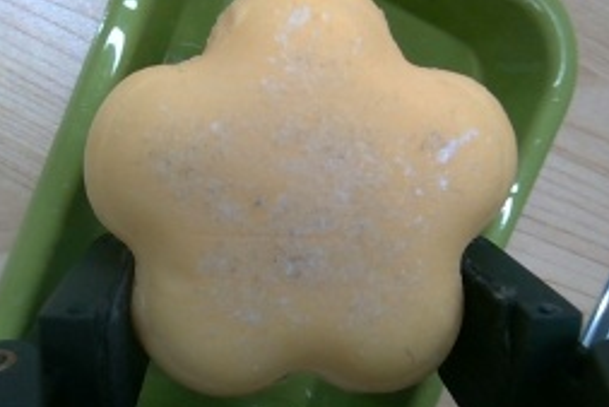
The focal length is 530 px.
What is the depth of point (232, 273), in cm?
7.4
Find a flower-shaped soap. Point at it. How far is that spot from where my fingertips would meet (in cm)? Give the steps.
Where the fingertips would meet: pixel (298, 278), depth ≈ 11.2 cm
Flower-shaped soap: pixel (302, 160), depth ≈ 7.0 cm
Ahead = object depth - fingertip depth = 7.0 - 11.2 = -4.2 cm
Right of the fingertips ≈ -0.3 cm
Down from the fingertips ≈ -1.8 cm
Total distance = sqrt(ahead^2 + right^2 + down^2) = sqrt((-4.2)^2 + (-0.3)^2 + (-1.8)^2) = 4.6 cm
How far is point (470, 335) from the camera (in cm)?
8.1
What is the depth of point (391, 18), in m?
0.126
